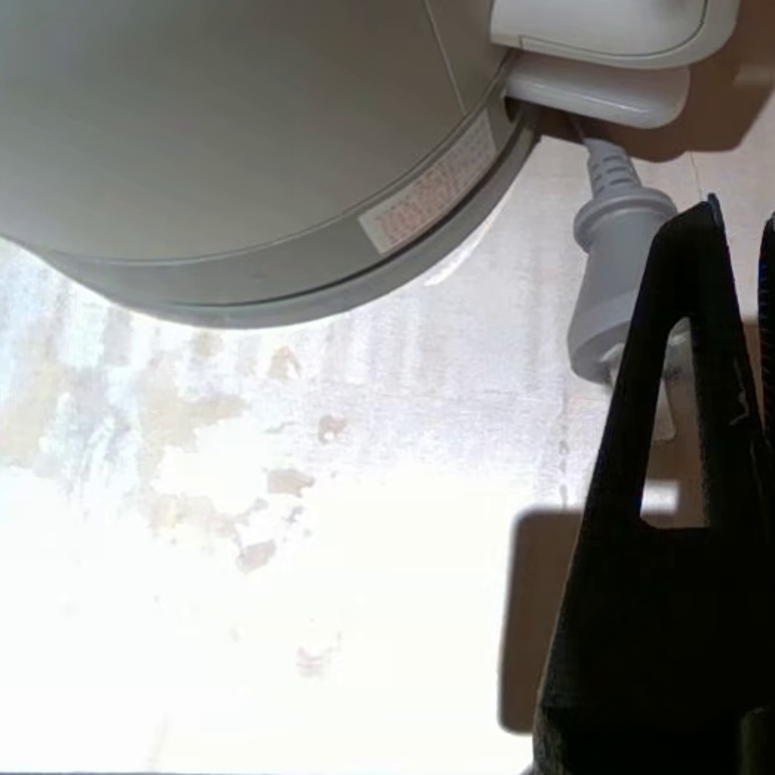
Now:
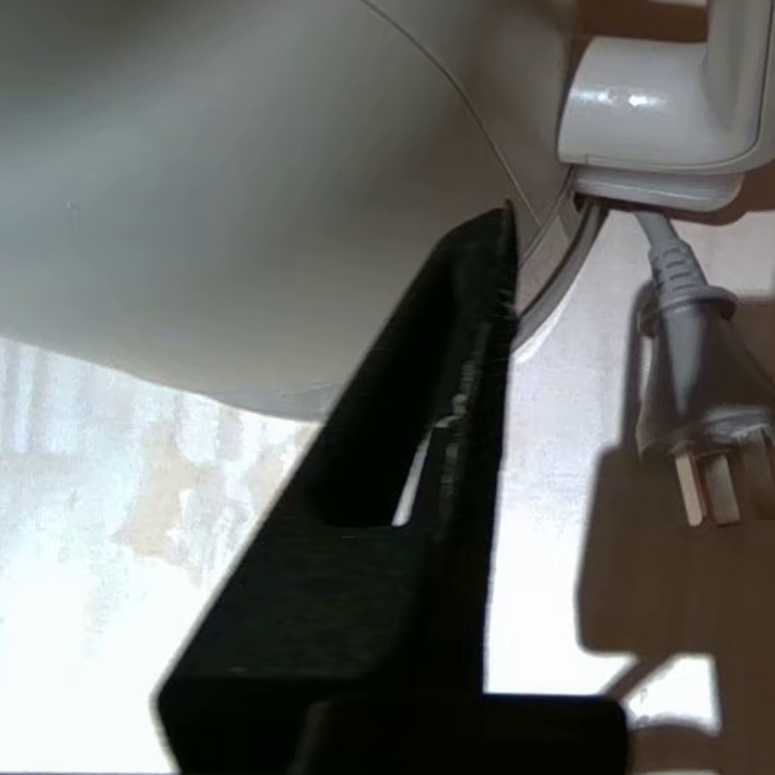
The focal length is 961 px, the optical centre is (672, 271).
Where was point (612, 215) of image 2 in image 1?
[551, 127]
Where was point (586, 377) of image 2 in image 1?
[515, 289]
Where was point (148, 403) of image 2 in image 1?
[27, 302]
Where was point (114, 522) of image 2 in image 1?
out of view
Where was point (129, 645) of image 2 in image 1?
out of view
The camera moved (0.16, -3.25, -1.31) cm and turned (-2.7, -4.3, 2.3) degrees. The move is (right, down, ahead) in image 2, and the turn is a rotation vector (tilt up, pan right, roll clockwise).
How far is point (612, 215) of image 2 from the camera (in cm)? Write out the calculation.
Match in image 1: (551, 127)
Lens distortion: small
With the camera's turn undone = (551, 127) rotated by (2.7, 4.3, -2.3) degrees = (616, 85)
Parallax in y = 85 − 215 = -130 px
Pixels from centre = 85 − 271 = -186 px
Depth = (focal length × move down − pixels from centre × move ahead) / parallax = (961 × (-3.25) − (-186) × (-1.31)) / (-130) = (-3123.25 − 243.66) / (-130) = -3366.91 / (-130) = 25.9 cm
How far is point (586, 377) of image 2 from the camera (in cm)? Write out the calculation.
Match in image 1: (515, 289)
Lens distortion: small
With the camera's turn undone = (515, 289) rotated by (2.7, 4.3, -2.3) degrees = (588, 249)
Parallax in y = 249 − 377 = -128 px
Pixels from centre = 249 − 271 = -22 px
Depth = (focal length × move down − pixels from centre × move ahead) / parallax = (961 × (-3.25) − (-22) × (-1.31)) / (-128) = (-3123.25 − 28.82) / (-128) = -3152.07 / (-128) = 24.6 cm
